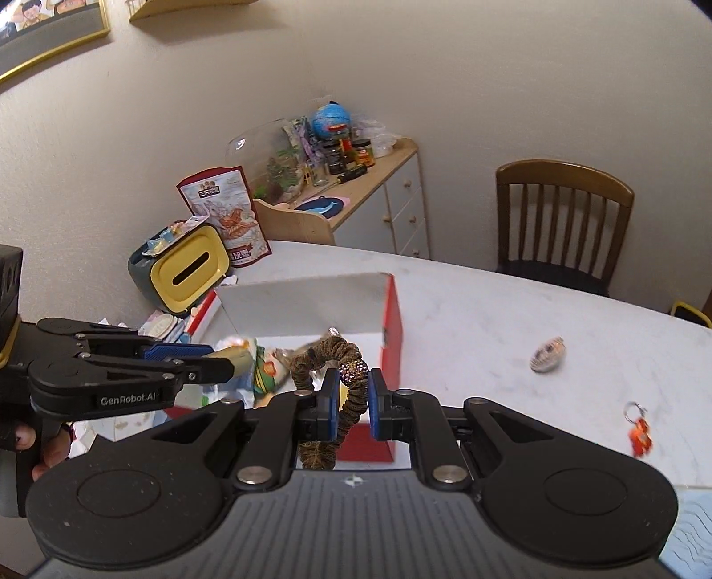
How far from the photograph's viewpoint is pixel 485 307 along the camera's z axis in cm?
49.7

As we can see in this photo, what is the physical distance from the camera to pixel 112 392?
0.423 ft

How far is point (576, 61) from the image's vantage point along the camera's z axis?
62.7cm

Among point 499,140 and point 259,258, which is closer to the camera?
point 259,258

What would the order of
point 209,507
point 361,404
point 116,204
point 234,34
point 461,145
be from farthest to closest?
point 461,145 > point 234,34 > point 116,204 > point 361,404 > point 209,507

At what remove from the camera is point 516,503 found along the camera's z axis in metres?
0.04

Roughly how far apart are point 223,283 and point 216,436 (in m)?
0.68

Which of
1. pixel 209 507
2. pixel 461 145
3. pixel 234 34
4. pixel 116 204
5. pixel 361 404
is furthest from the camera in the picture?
pixel 461 145

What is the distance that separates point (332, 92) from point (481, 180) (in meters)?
0.65

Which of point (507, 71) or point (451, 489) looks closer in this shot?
point (451, 489)

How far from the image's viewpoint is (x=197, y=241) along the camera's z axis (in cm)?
62.5

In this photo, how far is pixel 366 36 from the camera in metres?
0.89

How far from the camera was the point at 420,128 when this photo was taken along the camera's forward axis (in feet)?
3.46

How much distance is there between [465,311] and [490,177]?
2.530 ft

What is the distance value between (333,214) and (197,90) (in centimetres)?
52.3

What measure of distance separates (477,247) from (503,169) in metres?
0.42

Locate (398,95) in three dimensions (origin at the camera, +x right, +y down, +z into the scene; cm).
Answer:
(16.0, -70.6, 100.6)

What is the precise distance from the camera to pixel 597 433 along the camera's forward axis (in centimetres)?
29.6

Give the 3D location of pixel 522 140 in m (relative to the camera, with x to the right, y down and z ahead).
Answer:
(0.560, -0.515, 0.903)

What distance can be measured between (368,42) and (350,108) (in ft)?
0.91

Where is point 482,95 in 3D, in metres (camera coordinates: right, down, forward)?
(0.419, -0.651, 0.871)

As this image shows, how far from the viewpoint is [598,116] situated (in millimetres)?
702

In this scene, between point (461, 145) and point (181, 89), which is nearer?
point (181, 89)
